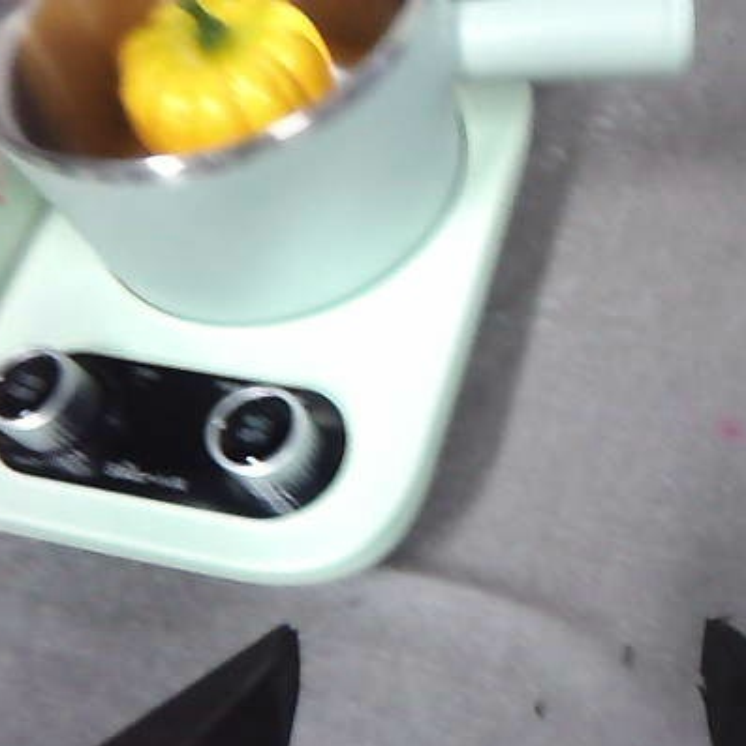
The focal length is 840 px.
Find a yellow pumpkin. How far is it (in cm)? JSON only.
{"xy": [211, 70], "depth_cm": 30.5}
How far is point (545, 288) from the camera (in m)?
0.377
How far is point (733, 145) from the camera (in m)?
0.398
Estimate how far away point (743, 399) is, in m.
0.345
